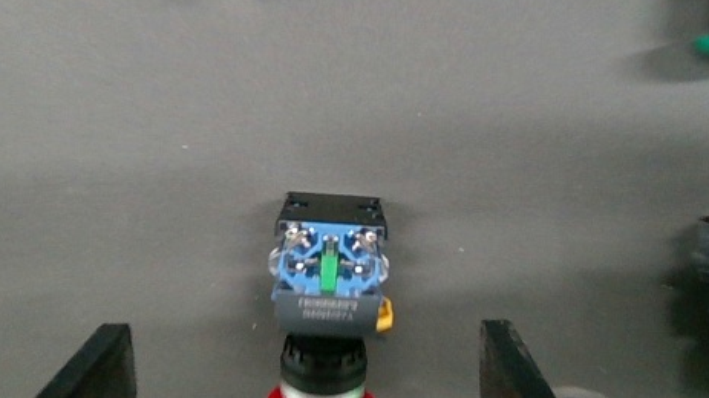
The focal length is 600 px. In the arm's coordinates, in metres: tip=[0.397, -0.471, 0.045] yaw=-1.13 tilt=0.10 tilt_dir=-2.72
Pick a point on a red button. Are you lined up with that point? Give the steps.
Red button: at (329, 337)
Spot straight below the gripper: (311, 337)
Offset right in the picture ~ 0.005 m
Offset up in the picture ~ 0.000 m
Picture right, in the arm's axes = (cos(yaw), sin(yaw)) = (cos(-1.13), sin(-1.13)) = (0.427, -0.904)
Picture up, in the arm's axes = (-sin(yaw), cos(yaw)) = (0.904, 0.427)
Move = offset right * picture right + offset up * picture up = 0.005 * (0.427, -0.904) + 0.000 * (0.904, 0.427) = (0.002, -0.005) m
Target = tip + move = (0.397, -0.471) + (0.002, -0.005) = (0.399, -0.476) m
Distance to move = sqrt(0.002**2 + (-0.005)**2) = 0.005 m
Lined up (within 0.02 m)? 0.005 < 0.02, so yes
